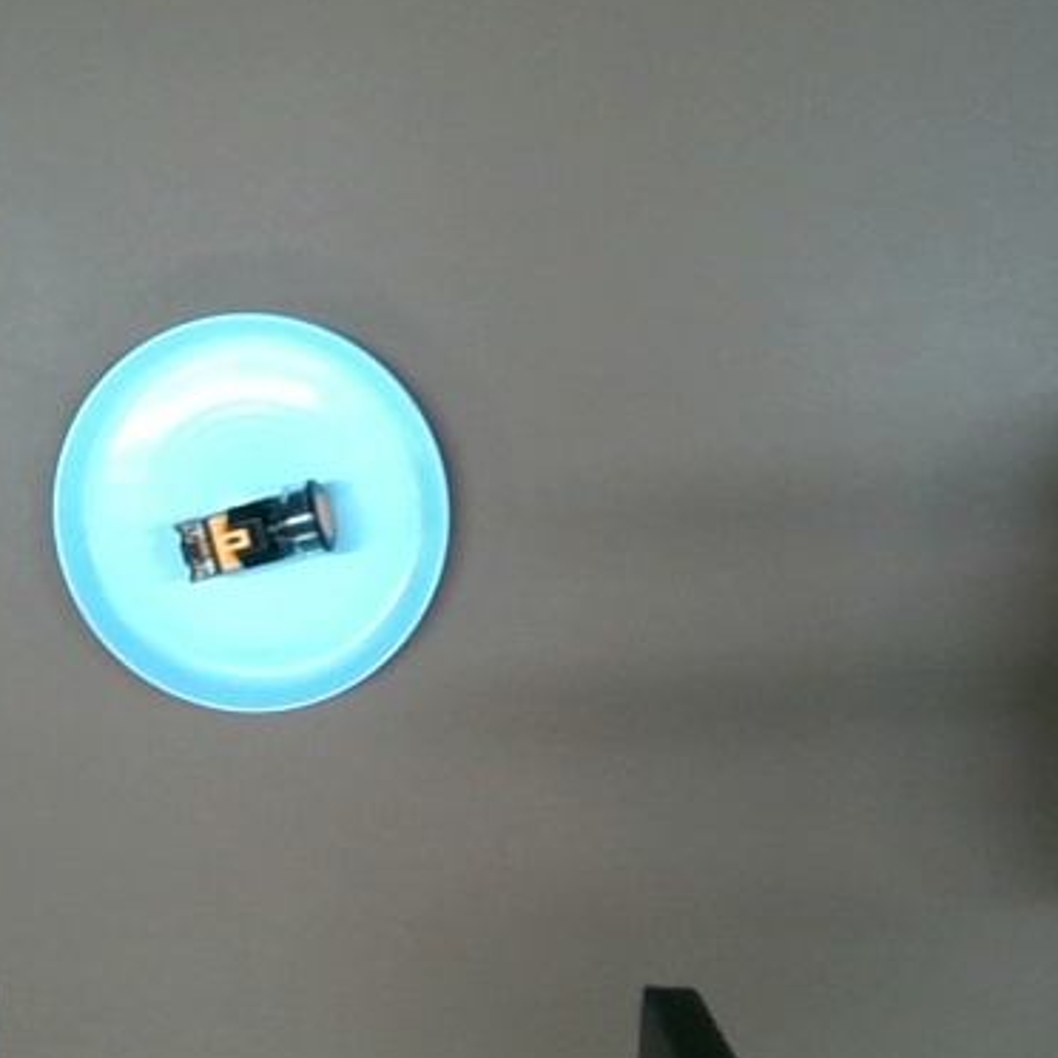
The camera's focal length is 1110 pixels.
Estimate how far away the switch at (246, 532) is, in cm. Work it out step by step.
Real size ≈ 6.8 cm
Edge pixels: (183, 548), (330, 513)
Size in pixels = √((330 - 183)² + (548 - 513)²) = 151 px
Depth = focal length · real size / size in pixels = 1110 · 6.8 / 151 = 50.0 cm
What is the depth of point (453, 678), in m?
0.541
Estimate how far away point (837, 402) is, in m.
0.510
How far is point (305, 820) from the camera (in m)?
0.557
